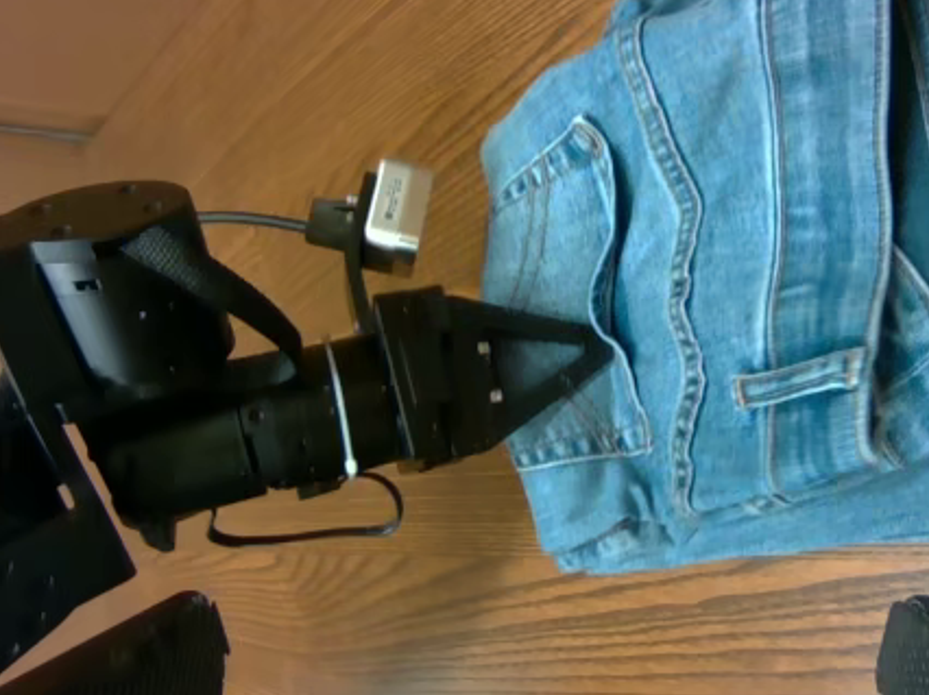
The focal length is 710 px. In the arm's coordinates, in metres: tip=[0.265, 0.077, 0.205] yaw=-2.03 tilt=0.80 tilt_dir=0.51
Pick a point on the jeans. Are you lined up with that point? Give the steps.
Jeans: pixel (740, 216)
Where the gripper would land if lowered straight down: (918, 470)
Error right in the picture ≈ -0.056 m
Error up in the picture ≈ 0.091 m
Picture right, in the arm's axes = (cos(yaw), sin(yaw)) = (cos(-2.03), sin(-2.03)) = (-0.443, -0.896)
Picture up, in the arm's axes = (-sin(yaw), cos(yaw)) = (0.896, -0.443)
Move = error right * picture right + error up * picture up = -0.056 * (-0.443, -0.896) + 0.091 * (0.896, -0.443) = (0.106, 0.010) m
Goal = tip + move = (0.265, 0.077) + (0.106, 0.010) = (0.371, 0.087) m
Length of the move = sqrt(0.106^2 + 0.010^2) = 0.106 m
Lined up (within 0.02 m)? 0.106 >= 0.02, so no
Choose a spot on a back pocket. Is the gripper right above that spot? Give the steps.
Back pocket: pixel (550, 242)
Where the gripper would land if lowered straight down: (918, 470)
Error right in the picture ≈ -0.153 m
Error up in the picture ≈ 0.093 m
Picture right, in the arm's axes = (cos(yaw), sin(yaw)) = (cos(-2.03), sin(-2.03)) = (-0.443, -0.896)
Picture up, in the arm's axes = (-sin(yaw), cos(yaw)) = (0.896, -0.443)
Move = error right * picture right + error up * picture up = -0.153 * (-0.443, -0.896) + 0.093 * (0.896, -0.443) = (0.151, 0.096) m
Goal = tip + move = (0.265, 0.077) + (0.151, 0.096) = (0.416, 0.173) m
Length of the move = sqrt(0.151^2 + 0.096^2) = 0.179 m
Lined up (within 0.02 m)? 0.179 >= 0.02, so no
